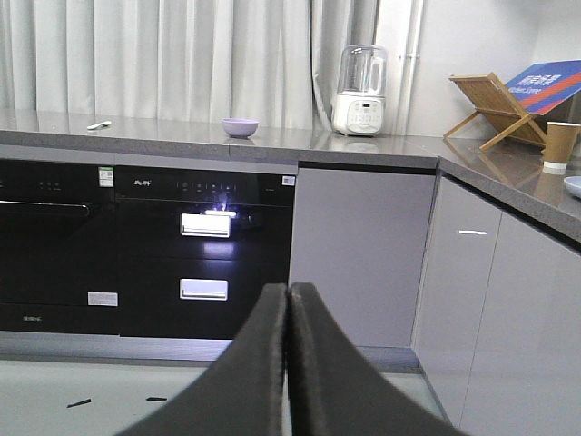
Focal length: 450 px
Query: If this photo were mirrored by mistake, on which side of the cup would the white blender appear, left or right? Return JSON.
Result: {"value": "right"}
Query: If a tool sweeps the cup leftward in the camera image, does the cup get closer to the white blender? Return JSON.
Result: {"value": "yes"}
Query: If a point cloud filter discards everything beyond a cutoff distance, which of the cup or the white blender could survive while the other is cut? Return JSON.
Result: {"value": "the cup"}
